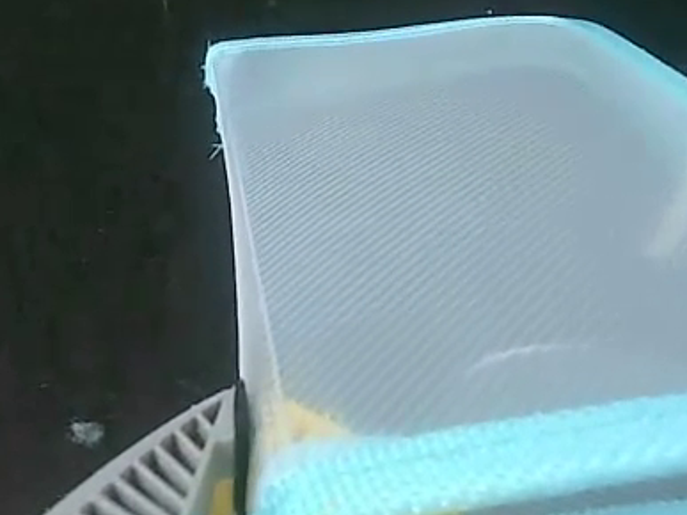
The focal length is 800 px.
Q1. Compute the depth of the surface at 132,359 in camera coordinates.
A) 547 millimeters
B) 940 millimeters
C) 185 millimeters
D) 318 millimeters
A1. D)

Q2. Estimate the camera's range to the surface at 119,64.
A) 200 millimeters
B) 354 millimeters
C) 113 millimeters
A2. B)

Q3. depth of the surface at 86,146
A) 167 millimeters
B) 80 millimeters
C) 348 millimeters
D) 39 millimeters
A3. C)

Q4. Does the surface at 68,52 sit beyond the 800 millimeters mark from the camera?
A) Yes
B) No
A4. B)

